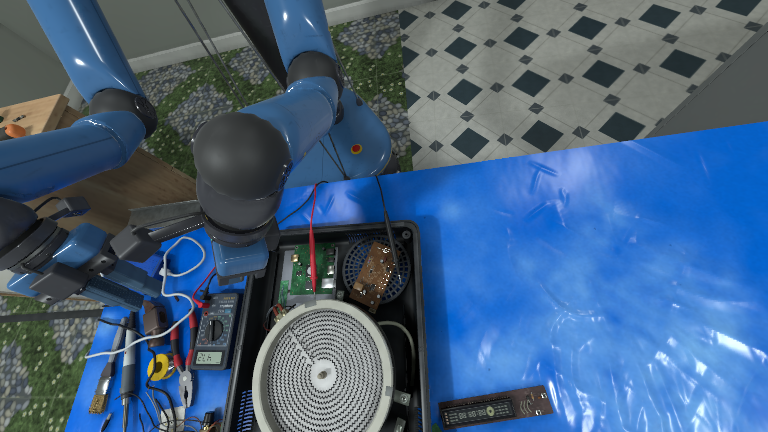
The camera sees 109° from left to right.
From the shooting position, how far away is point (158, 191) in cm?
98.6

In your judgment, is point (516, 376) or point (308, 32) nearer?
point (516, 376)

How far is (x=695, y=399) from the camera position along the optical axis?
0.355m

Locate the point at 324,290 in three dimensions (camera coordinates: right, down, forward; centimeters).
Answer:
(-10.4, 13.1, 49.0)

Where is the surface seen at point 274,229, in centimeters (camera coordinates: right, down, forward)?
(-13.3, 1.6, 33.8)

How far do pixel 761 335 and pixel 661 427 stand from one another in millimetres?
182

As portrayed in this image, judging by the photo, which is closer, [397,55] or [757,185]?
[757,185]

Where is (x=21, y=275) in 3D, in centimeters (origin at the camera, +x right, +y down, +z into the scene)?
(-43.0, 7.1, 33.1)

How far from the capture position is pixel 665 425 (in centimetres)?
35.1

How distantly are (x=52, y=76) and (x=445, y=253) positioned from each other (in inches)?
122.56

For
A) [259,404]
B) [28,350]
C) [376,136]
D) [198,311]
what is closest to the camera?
[259,404]

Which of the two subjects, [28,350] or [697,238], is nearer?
[697,238]

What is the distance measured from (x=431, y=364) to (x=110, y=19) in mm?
2727

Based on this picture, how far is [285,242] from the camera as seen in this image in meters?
0.536

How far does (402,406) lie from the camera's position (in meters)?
0.409

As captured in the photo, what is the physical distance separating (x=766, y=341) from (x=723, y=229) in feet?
0.500

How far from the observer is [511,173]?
0.512 metres

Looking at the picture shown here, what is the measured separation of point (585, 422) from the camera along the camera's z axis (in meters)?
0.368

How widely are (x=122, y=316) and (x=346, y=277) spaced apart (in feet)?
1.574

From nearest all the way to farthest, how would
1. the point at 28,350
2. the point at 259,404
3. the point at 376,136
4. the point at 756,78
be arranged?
the point at 259,404
the point at 756,78
the point at 376,136
the point at 28,350

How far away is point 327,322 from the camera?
0.424 meters

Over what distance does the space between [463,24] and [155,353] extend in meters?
1.983

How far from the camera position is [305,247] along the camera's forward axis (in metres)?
0.527
